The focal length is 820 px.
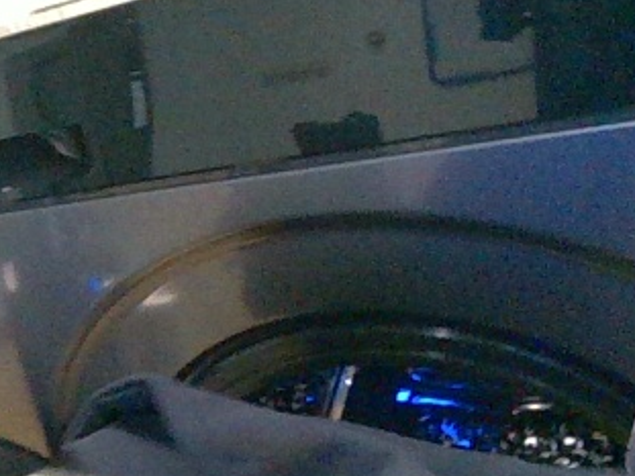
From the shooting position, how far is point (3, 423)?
0.568 meters

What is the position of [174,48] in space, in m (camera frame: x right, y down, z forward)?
(-0.066, -0.088, 0.374)

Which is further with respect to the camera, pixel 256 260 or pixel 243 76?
pixel 256 260

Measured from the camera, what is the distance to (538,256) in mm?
388

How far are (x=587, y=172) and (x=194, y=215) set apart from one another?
18.7 cm

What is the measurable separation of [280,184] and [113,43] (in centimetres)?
10.5

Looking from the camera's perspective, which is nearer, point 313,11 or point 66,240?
point 313,11

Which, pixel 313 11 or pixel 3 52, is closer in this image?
pixel 313 11

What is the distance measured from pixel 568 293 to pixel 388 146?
11.1cm

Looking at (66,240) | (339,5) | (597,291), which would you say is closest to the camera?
(339,5)

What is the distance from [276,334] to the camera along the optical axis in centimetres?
46.5

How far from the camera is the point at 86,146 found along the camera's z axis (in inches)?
16.28

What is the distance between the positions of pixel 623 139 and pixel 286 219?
0.155 metres

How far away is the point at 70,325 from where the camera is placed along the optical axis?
492mm

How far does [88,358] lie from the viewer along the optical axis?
0.507m

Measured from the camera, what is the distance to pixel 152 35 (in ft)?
1.228

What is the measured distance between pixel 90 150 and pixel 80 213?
4.0 centimetres

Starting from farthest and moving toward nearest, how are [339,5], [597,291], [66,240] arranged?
[66,240], [597,291], [339,5]

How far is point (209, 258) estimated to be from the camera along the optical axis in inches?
17.18

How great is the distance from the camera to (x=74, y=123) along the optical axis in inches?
16.15

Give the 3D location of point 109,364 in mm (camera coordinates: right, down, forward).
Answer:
(-133, 81, 507)

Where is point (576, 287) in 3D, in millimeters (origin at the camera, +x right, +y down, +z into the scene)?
(118, 23, 392)

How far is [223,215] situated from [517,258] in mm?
144
